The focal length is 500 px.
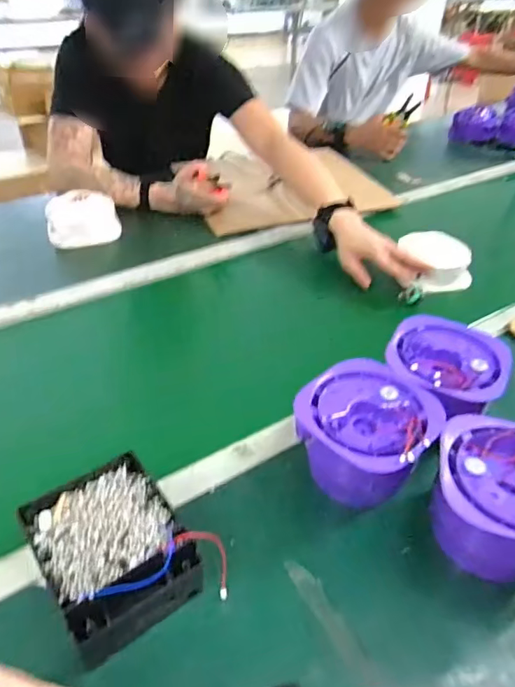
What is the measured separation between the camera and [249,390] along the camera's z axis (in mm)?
1068

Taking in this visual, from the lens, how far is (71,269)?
1.031 meters

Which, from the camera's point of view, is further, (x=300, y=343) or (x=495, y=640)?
(x=300, y=343)

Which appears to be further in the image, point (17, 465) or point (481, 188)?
point (481, 188)

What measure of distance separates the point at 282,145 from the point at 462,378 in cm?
67.8

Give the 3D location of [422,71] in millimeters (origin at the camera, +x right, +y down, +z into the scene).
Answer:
(613, -1007, 1868)

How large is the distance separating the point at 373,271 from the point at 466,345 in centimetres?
30.1

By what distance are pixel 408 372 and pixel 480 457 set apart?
4.95 inches

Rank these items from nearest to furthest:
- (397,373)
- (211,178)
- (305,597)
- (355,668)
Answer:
(355,668), (305,597), (397,373), (211,178)

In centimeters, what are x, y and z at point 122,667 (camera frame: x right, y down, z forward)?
(-11.3, 26.9, 42.0)

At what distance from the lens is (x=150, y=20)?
1.006m

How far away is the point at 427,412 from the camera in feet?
1.780

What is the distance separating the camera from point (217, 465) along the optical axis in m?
0.599

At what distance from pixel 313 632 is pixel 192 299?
847mm

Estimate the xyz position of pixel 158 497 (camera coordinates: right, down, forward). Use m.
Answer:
(-0.096, 0.149, 0.488)

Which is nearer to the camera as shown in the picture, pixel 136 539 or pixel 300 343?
pixel 136 539

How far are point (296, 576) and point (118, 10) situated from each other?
108.0 centimetres

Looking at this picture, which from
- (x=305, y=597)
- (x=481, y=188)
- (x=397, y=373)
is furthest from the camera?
(x=481, y=188)

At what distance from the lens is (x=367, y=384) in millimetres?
574

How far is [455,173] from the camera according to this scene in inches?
68.98

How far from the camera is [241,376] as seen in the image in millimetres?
1091

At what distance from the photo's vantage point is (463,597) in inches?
19.28

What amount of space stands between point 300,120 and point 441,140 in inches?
26.50
